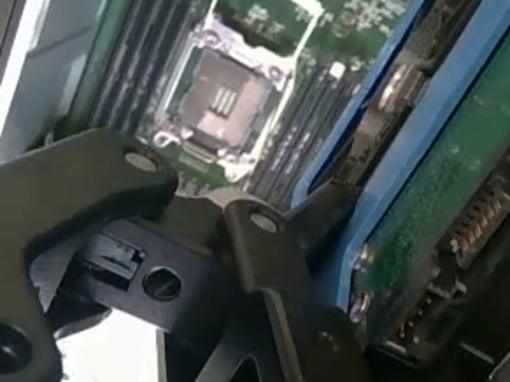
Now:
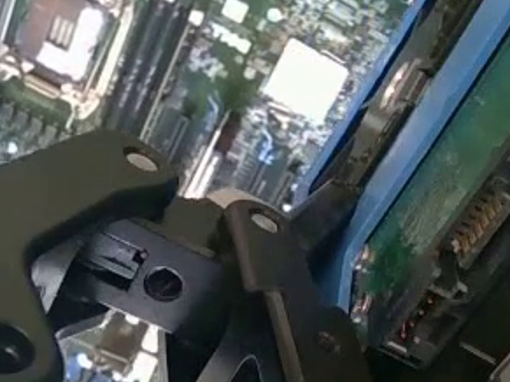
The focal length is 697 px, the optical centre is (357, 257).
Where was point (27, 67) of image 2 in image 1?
[186, 134]
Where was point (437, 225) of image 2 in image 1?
moved
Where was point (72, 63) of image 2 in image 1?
[231, 131]
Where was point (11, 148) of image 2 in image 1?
hidden
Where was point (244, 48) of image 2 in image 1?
hidden
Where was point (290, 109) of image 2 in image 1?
hidden
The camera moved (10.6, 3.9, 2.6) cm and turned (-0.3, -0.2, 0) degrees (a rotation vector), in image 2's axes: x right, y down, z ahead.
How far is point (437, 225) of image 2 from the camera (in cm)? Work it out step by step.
Same point in image 1: it moved, so can't triangulate
Depth by eye ≈ 11.4 cm
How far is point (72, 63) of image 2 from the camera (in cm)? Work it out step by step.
Same point in image 1: (231, 131)
Lens distortion: small
Without the rotation = (231, 131) rotated by (0.3, 0.2, 0) degrees = (233, 127)
Shift in x = 233 - 72 = 161 px
Pixels from centre = 233 - 357 = -124 px
Depth = (focal length · move right - pixels from centre · move ahead) / shift = (697 · 10.6 - (-124) · 2.6) / 161 = (7388.2 - (-322.4)) / 161 = 7710.6 / 161 = 47.9 cm
